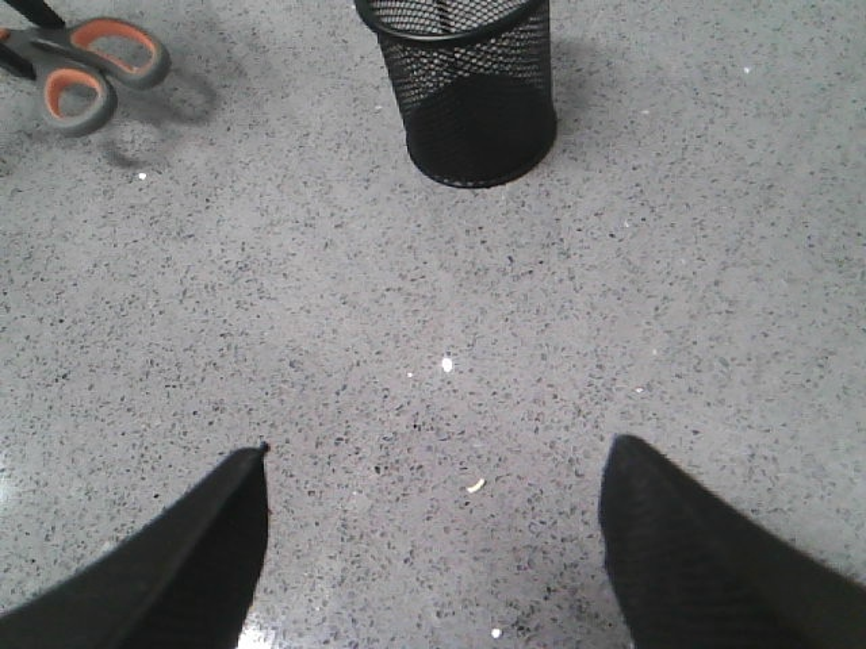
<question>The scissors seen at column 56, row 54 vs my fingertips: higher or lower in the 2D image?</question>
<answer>The scissors seen at column 56, row 54 is higher in the 2D image.</answer>
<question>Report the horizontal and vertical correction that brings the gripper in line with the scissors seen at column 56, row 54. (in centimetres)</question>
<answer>Move 21.3cm left and 7.4cm up to align with the scissors seen at column 56, row 54.</answer>
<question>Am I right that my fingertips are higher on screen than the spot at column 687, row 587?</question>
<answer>Yes.</answer>
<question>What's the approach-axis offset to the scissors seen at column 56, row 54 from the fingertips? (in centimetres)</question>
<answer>Around 31.0cm forward.</answer>
